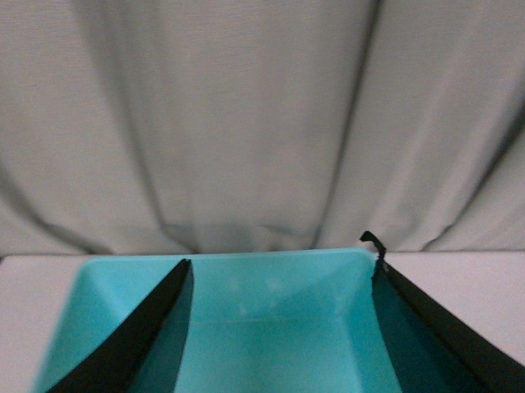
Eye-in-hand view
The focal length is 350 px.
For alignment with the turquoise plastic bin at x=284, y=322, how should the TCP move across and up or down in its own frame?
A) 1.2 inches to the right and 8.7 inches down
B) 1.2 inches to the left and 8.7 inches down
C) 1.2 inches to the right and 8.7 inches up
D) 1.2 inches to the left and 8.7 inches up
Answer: A) 1.2 inches to the right and 8.7 inches down
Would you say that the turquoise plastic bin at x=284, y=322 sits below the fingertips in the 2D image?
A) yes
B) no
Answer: A) yes
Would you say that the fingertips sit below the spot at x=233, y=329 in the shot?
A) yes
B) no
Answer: B) no
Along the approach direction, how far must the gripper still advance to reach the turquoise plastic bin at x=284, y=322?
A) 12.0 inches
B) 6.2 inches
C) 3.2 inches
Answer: B) 6.2 inches
